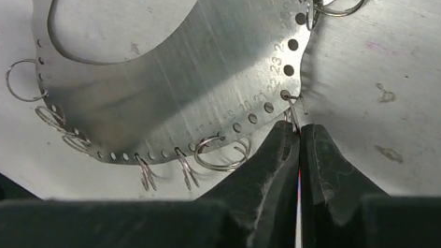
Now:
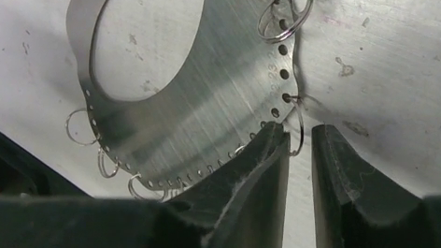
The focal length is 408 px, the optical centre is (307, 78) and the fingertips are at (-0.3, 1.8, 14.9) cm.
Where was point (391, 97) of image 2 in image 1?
[432, 126]
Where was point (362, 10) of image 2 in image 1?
[413, 39]
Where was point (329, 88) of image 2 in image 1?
[365, 113]
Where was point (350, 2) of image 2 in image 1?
[401, 30]
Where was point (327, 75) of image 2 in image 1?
[364, 100]
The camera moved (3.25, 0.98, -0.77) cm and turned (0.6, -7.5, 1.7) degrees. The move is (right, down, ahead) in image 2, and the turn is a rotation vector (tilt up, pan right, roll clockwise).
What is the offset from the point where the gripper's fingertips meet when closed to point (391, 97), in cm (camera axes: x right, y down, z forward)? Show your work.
Same point in image 1: (432, 126)
Lens distortion: small
Without the rotation = (432, 126) rotated by (-0.6, 7.5, -1.7) degrees = (495, 128)
Shift in x = 495 - 391 = 104 px
Pixels from centre = 495 - 307 = 188 px
Depth = (focal length * move right - pixels from centre * move ahead) / shift = (408 * 3.25 - 188 * (-0.77)) / 104 = (1326 - (-144.76)) / 104 = 1470.76 / 104 = 14.1 cm
Right of the camera = (x - centre x) * depth / focal length = (391 - 307) * 14.1 / 408 = 2.9 cm
Down from the camera = (y - centre y) * depth / focal length = (97 - 78) * 14.1 / 408 = 0.7 cm
From the fingertips = (right, down, depth) - fingertips = (2.9, 0.7, 14.1) - (-0.3, 1.8, 14.9) = (3.2, -1.1, -0.8) cm
Would the fingertips close on that exact spot? maybe
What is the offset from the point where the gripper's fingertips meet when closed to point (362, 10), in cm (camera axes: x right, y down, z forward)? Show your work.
Same point in image 1: (413, 39)
Lens distortion: small
Without the rotation = (413, 39) rotated by (-0.6, 7.5, -1.7) degrees = (471, 38)
Shift in x = 471 - 362 = 109 px
Pixels from centre = 471 - 307 = 164 px
Depth = (focal length * move right - pixels from centre * move ahead) / shift = (408 * 3.25 - 164 * (-0.77)) / 109 = (1326 - (-126.28)) / 109 = 1452.28 / 109 = 13.3 cm
Right of the camera = (x - centre x) * depth / focal length = (362 - 307) * 13.3 / 408 = 1.8 cm
Down from the camera = (y - centre y) * depth / focal length = (10 - 78) * 13.3 / 408 = -2.2 cm
From the fingertips = (right, down, depth) - fingertips = (1.8, -2.2, 13.3) - (-0.3, 1.8, 14.9) = (2.1, -4.0, -1.6) cm
Would the fingertips close on that exact spot? no
